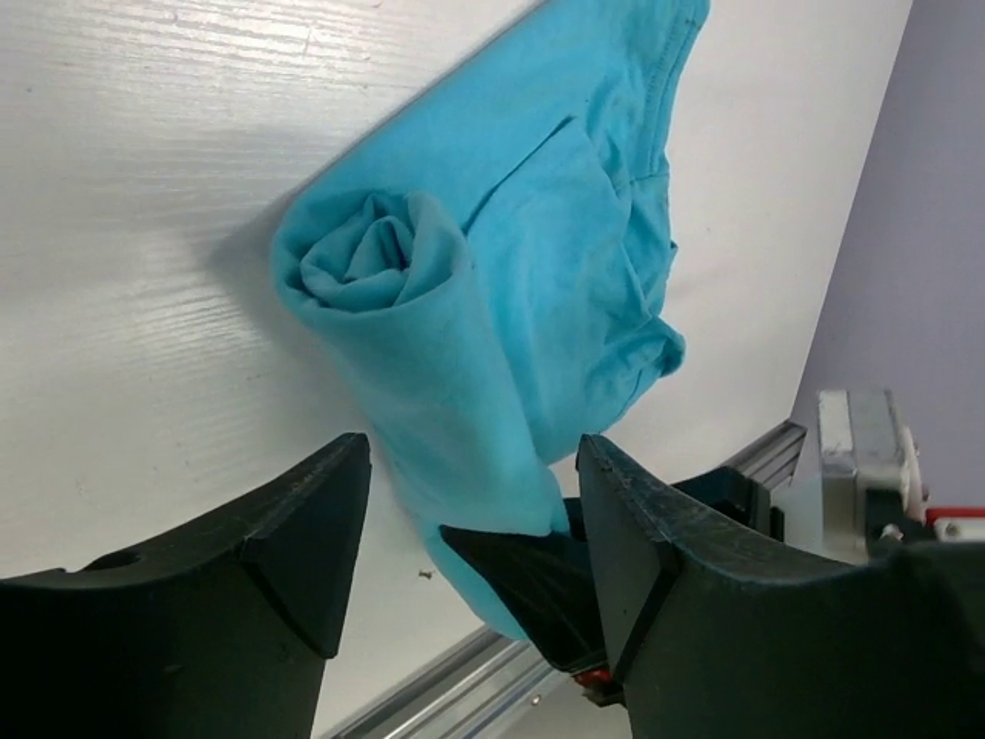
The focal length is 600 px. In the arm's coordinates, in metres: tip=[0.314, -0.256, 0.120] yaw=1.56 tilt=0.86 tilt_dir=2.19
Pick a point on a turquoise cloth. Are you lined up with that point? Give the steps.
Turquoise cloth: pixel (545, 247)
Going straight down, the gripper lands at: (283, 336)
Error right in the image ≈ 0.123 m
Error up in the image ≈ 0.016 m
Image right, in the arm's axes = (cos(yaw), sin(yaw)) = (cos(1.56), sin(1.56)) = (0.011, 1.000)
Image up, in the arm's axes = (-sin(yaw), cos(yaw)) = (-1.000, 0.011)
Move = error right · image right + error up · image up = 0.123 · (0.011, 1.000) + 0.016 · (-1.000, 0.011) = (-0.015, 0.123) m
New position = tip + move = (0.314, -0.256) + (-0.015, 0.123) = (0.299, -0.133) m
Length of the move = √((-0.015)² + 0.123²) = 0.124 m
Lined up (within 0.02 m)? 0.124 ≥ 0.02, so no
